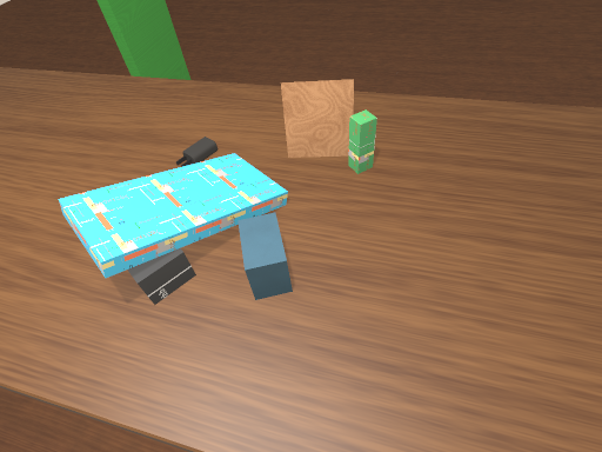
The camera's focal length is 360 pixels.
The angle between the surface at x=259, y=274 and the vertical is 0 degrees.
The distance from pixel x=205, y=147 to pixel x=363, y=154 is 228 mm.
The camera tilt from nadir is 41 degrees.
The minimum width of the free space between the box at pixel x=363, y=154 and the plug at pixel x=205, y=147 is 196 mm.
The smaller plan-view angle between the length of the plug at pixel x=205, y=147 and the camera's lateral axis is 50 degrees.
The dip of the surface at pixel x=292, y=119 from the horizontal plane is 80 degrees.
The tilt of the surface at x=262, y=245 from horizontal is 0 degrees.
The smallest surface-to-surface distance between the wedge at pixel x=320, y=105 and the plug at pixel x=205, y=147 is 107 mm.
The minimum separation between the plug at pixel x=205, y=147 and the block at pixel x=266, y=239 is 182 mm.
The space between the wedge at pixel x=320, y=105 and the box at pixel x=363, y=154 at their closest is 14 mm.
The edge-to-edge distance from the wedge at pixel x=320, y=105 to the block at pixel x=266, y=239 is 158 mm.
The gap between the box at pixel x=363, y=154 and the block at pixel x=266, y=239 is 150 mm.
